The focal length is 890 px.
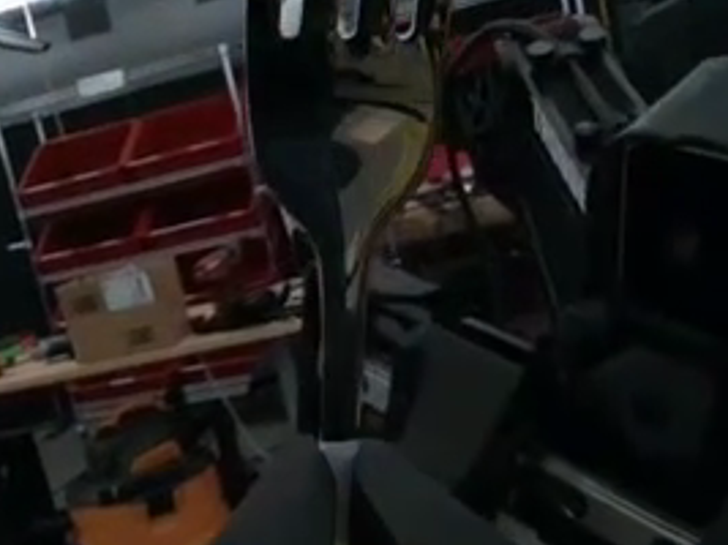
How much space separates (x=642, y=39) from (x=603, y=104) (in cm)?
17.0

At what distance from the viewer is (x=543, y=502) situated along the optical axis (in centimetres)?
18.9

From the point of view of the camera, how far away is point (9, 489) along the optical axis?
8.503 feet

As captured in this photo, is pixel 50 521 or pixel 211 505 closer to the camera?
pixel 211 505

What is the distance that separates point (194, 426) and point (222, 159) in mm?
1248

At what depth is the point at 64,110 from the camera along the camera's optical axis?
436.0 centimetres

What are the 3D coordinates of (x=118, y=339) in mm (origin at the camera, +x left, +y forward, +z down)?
(727, 2549, 198)

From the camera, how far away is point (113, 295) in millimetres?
2545

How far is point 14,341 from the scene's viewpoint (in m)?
3.05

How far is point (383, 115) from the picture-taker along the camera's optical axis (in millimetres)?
106

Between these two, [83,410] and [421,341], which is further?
[83,410]

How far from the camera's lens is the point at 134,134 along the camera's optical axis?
3549mm

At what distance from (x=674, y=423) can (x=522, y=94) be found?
0.873 ft

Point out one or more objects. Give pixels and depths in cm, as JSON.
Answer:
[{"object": "orange-handled fork", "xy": [331, 4], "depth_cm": 10.5}]

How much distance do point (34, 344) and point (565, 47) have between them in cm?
280.8

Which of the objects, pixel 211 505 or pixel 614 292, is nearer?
pixel 614 292

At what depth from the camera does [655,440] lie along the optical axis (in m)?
0.18

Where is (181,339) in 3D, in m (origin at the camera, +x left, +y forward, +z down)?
(0.540, 2.559, 0.198)
